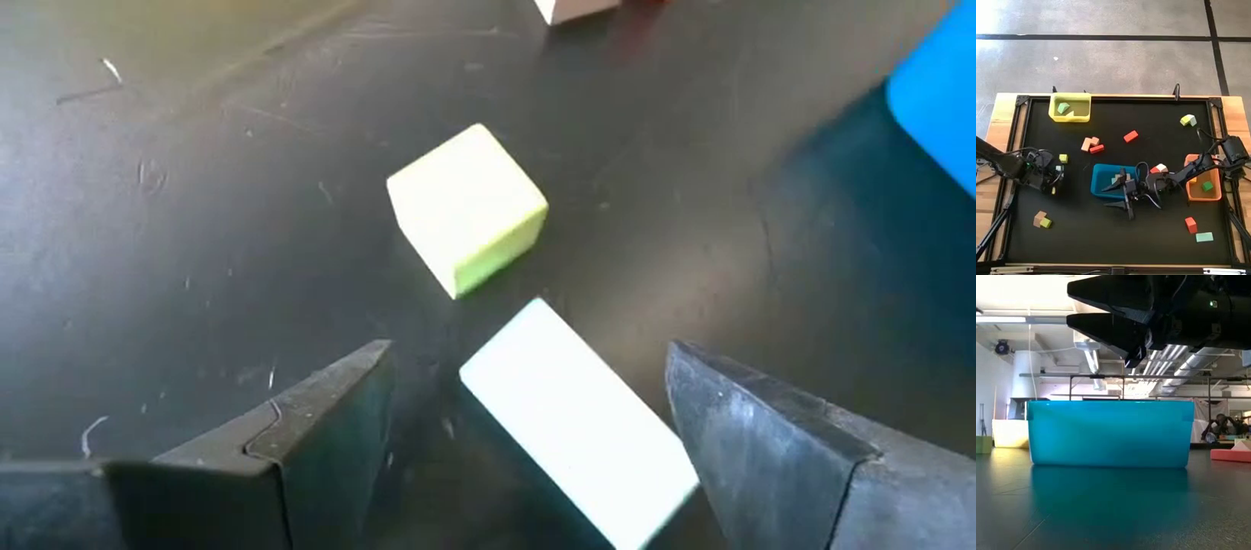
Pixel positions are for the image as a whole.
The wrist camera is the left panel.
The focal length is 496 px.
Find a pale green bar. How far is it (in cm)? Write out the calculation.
Pixel: (576, 420)
Opposite edges: (498, 333), (670, 517)
Apparent span = sqrt((670 - 498)**2 + (517 - 333)**2) = 252 px
Real span ~ 6.1 cm
Depth = focal length * real span / apparent span = 496 * 6.1 / 252 = 12.0 cm
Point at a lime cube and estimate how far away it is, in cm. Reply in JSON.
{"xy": [467, 207], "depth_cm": 12.1}
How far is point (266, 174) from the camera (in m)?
0.155
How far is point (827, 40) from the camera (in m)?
0.182
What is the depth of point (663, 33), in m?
0.178
